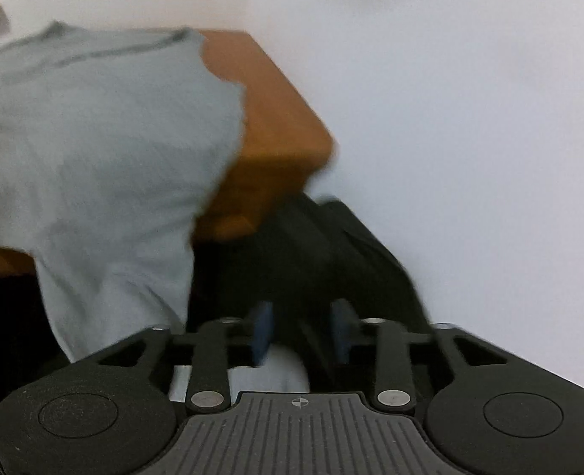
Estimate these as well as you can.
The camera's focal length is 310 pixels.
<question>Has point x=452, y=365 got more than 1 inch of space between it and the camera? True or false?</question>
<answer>true</answer>
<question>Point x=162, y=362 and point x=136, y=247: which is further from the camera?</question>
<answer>point x=136, y=247</answer>
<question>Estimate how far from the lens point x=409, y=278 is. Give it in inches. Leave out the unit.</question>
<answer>12.9</answer>
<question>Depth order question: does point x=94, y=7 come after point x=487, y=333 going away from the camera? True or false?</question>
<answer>true</answer>
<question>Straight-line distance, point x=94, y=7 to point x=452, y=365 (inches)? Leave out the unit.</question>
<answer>25.1</answer>
